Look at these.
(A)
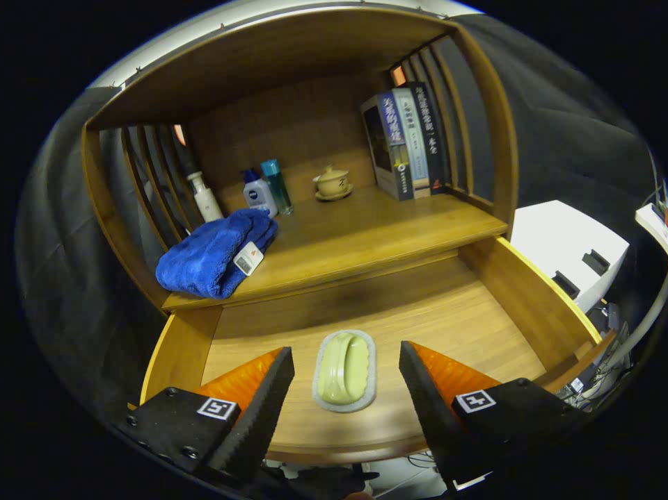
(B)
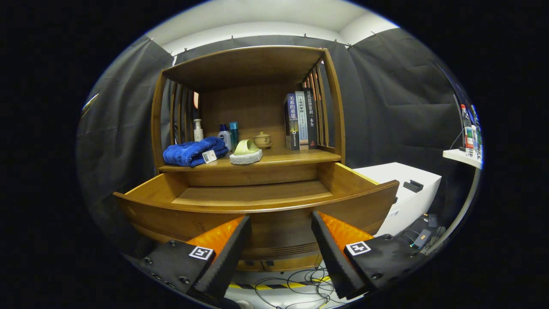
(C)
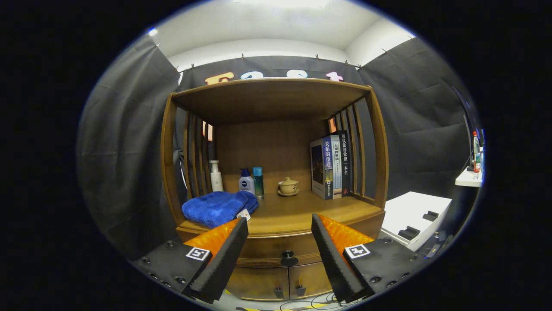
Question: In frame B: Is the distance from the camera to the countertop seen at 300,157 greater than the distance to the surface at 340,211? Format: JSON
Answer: {"estimate": true}

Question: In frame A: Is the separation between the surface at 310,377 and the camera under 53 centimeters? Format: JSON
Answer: {"estimate": true}

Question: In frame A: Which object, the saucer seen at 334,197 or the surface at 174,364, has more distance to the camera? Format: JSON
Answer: {"estimate": "saucer seen at 334,197"}

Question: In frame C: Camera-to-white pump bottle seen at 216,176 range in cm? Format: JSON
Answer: {"estimate_cm": 52.9}

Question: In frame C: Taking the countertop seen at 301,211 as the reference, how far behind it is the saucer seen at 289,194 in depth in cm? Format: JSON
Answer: {"estimate_cm": 17.4}

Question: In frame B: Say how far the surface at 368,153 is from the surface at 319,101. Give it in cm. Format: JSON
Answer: {"estimate_cm": 89.9}

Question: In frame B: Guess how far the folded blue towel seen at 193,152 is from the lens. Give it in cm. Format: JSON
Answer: {"estimate_cm": 32.4}

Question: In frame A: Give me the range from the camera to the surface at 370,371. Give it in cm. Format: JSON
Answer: {"estimate_cm": 24.7}

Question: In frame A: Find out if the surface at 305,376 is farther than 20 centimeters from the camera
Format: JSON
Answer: {"estimate": true}

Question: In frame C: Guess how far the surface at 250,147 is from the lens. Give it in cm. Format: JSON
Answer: {"estimate_cm": 64.2}

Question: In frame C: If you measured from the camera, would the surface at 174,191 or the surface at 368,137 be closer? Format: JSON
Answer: {"estimate": "surface at 174,191"}

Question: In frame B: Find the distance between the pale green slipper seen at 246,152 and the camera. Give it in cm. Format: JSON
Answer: {"estimate_cm": 33.6}

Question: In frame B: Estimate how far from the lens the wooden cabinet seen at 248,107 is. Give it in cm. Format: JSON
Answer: {"estimate_cm": 65.8}

